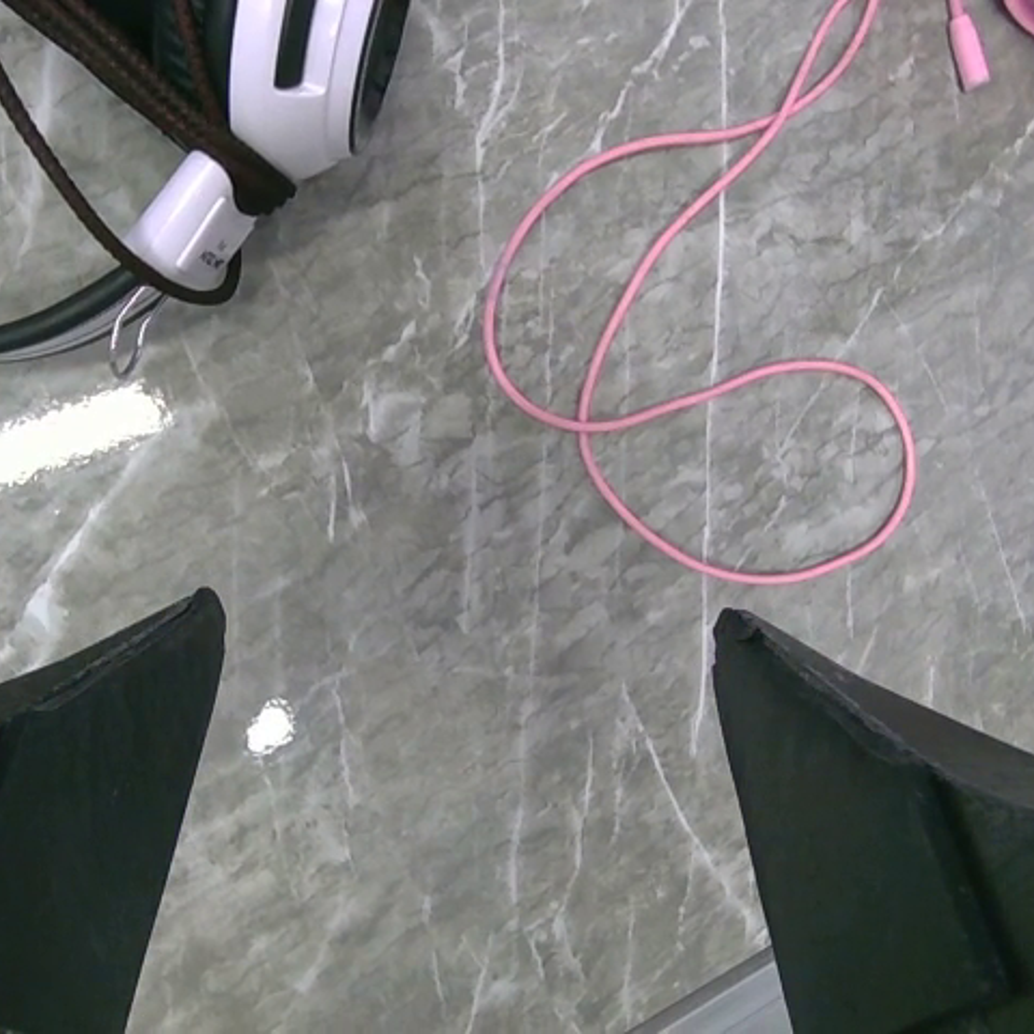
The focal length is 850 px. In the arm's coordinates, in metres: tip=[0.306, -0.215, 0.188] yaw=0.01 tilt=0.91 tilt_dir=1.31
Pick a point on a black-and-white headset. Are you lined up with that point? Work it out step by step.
Black-and-white headset: at (298, 65)
Where the gripper would land if lowered vertically: (338, 560)
Error right in the image ~ -0.025 m
Error up in the image ~ 0.133 m
Image right, in the arm's axes = (cos(yaw), sin(yaw)) = (cos(0.01), sin(0.01)) = (1.000, 0.010)
Image up, in the arm's axes = (-sin(yaw), cos(yaw)) = (-0.010, 1.000)
Move = error right * image right + error up * image up = -0.025 * (1.000, 0.010) + 0.133 * (-0.010, 1.000) = (-0.026, 0.133) m
Target = tip + move = (0.306, -0.215) + (-0.026, 0.133) = (0.280, -0.082) m
Length of the move = sqrt((-0.026)**2 + 0.133**2) = 0.136 m
Lined up (within 0.02 m)? 0.136 >= 0.02, so no
